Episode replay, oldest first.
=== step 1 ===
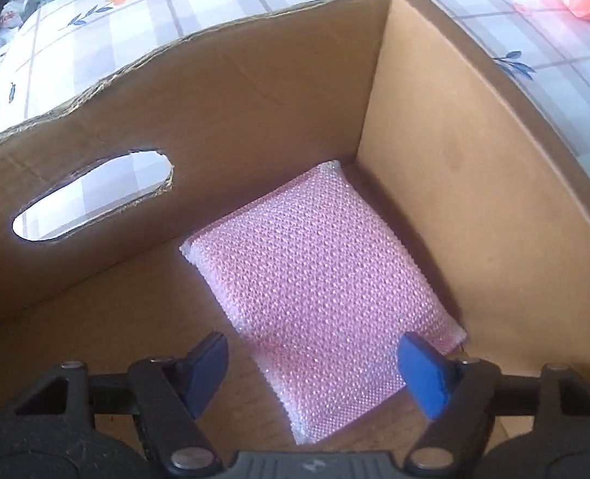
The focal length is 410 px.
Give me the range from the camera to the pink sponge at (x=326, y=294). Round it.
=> 16 cm
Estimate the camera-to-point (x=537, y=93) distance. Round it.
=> 26 cm
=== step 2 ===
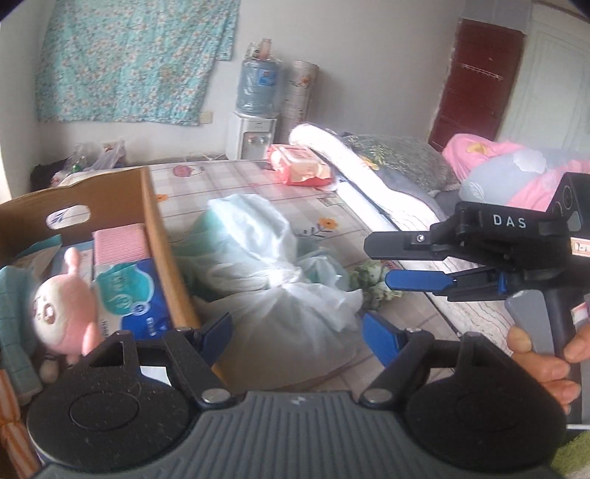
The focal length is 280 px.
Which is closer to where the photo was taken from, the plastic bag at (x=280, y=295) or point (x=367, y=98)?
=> the plastic bag at (x=280, y=295)
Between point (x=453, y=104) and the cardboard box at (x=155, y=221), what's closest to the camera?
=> the cardboard box at (x=155, y=221)
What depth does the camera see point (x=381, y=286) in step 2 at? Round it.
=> 38 cm
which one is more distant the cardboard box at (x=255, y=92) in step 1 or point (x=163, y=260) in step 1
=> point (x=163, y=260) in step 1
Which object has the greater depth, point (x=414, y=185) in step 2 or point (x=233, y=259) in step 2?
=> point (x=414, y=185) in step 2
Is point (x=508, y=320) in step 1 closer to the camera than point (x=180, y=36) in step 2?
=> yep
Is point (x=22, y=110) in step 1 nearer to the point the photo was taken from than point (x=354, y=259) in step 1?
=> nope
